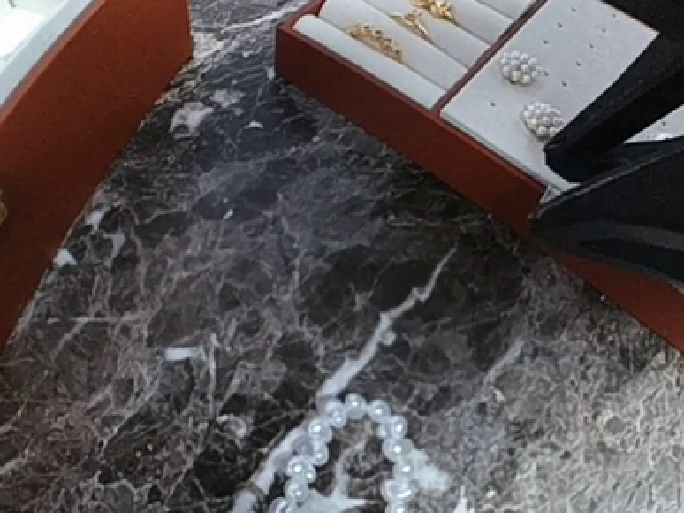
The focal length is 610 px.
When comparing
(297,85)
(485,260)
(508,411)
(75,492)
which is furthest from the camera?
(297,85)

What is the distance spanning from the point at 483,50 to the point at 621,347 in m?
0.11

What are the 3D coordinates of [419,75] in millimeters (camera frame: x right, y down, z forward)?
(24, -59, 190)

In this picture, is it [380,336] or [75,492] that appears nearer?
[75,492]

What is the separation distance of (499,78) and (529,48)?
0.90 inches

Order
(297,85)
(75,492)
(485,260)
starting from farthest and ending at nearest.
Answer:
(297,85)
(485,260)
(75,492)

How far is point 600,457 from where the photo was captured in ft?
0.52

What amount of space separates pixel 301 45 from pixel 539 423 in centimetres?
14.0

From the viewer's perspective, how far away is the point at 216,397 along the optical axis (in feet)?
0.52

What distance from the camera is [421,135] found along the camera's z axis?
0.19 meters

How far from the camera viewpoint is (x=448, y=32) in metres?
0.20

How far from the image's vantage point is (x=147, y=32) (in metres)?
0.17

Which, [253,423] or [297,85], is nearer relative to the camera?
[253,423]

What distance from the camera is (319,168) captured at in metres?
0.20

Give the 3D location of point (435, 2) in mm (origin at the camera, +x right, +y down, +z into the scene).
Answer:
(32, -92, 204)

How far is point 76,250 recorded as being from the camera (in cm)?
17.4

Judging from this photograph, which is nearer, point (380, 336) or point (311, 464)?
point (311, 464)

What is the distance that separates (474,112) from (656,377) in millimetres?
103

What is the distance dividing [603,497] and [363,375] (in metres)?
0.08

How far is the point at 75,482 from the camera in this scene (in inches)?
5.68

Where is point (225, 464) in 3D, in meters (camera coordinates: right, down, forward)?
(-0.031, 0.054, 0.151)

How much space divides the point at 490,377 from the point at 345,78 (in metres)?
0.10

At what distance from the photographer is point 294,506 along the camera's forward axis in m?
0.14
